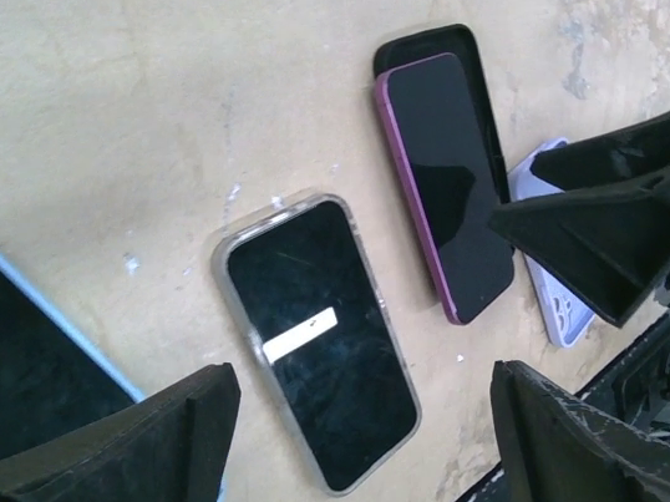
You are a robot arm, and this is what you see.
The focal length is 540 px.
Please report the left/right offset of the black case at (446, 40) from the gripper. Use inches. Just about 1.5 inches to the right.
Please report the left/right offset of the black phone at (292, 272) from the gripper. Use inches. Just about 1.6 inches to the left.
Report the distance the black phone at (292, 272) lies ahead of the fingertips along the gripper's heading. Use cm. 9.4 centimetres in the pointing direction.
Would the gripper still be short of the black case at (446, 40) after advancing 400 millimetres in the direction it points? No.
